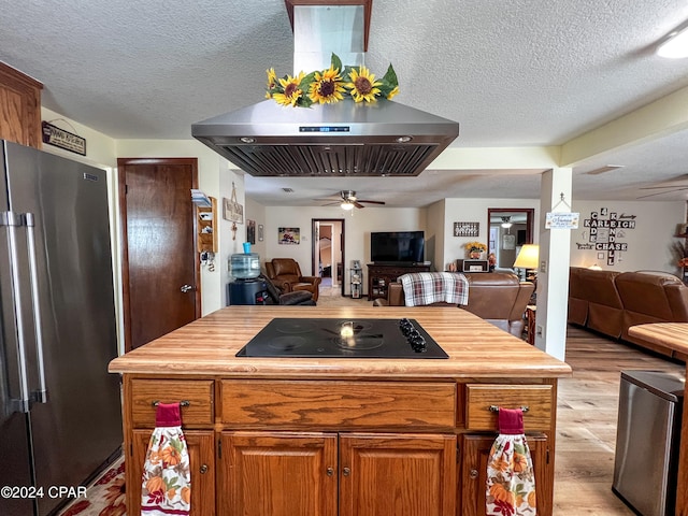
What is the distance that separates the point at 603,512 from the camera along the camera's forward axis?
5.12 ft

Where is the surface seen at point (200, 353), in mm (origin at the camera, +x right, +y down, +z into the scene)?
(-517, 343, 1126)

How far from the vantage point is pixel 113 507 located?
1.57m

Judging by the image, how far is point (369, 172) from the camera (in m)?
1.63

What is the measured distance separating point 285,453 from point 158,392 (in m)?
0.48

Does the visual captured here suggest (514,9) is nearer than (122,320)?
Yes

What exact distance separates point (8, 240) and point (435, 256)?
634cm

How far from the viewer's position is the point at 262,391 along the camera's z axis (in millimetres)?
1052

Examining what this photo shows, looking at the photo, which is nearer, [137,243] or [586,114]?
[586,114]

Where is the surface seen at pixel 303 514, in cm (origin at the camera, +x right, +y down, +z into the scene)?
(-14, 88, 107)

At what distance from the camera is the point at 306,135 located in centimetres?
113

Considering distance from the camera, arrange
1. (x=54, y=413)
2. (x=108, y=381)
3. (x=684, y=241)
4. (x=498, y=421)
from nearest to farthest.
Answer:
(x=498, y=421), (x=54, y=413), (x=108, y=381), (x=684, y=241)

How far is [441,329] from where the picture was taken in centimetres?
148

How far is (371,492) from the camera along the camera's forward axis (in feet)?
3.47

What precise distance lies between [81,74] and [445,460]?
2585 millimetres

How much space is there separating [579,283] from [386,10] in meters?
5.08

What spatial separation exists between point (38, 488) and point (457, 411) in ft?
6.19

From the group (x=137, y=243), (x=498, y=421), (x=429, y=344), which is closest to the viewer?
(x=498, y=421)

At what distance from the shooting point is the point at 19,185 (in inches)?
53.2

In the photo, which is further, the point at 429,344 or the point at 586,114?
the point at 586,114

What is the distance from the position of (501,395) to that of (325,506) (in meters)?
0.71

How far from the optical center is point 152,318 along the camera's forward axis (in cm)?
296

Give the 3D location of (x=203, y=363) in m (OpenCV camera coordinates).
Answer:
(-0.47, 0.35, 1.04)
